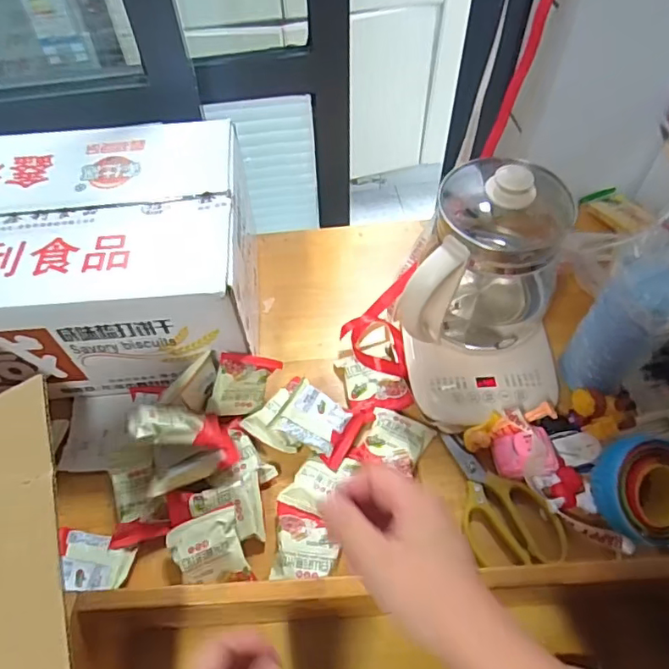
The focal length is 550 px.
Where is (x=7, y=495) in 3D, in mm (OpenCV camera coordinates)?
(-212, 104, 355)

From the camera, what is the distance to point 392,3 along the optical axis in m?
1.344

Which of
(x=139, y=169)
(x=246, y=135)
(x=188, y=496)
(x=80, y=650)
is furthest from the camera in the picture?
(x=246, y=135)

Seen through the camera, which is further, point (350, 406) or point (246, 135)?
point (246, 135)

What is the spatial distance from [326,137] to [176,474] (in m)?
0.500

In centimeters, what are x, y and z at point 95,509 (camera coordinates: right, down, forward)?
(-25.7, 18.8, 58.9)

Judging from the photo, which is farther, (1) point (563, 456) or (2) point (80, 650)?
(1) point (563, 456)

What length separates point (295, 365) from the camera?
0.666 metres

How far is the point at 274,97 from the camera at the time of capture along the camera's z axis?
0.730 metres

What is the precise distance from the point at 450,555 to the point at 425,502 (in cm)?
3.1

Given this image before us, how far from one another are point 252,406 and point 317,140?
400 mm

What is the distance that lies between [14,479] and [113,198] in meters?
0.324

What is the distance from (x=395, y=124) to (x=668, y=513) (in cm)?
141.5

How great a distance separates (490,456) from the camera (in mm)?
587

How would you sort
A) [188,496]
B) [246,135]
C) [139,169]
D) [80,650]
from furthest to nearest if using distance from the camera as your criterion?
[246,135] → [139,169] → [188,496] → [80,650]

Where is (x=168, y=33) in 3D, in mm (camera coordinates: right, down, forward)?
(-183, -334, 609)

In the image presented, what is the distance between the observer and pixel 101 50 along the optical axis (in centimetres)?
134.0

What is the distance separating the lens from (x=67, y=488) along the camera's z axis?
0.591m

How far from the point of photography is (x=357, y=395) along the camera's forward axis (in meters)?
0.623

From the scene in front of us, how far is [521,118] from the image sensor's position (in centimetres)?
68.2

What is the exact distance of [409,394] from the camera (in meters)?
0.624

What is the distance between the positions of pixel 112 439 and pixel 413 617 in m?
0.451

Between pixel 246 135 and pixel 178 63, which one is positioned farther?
pixel 246 135
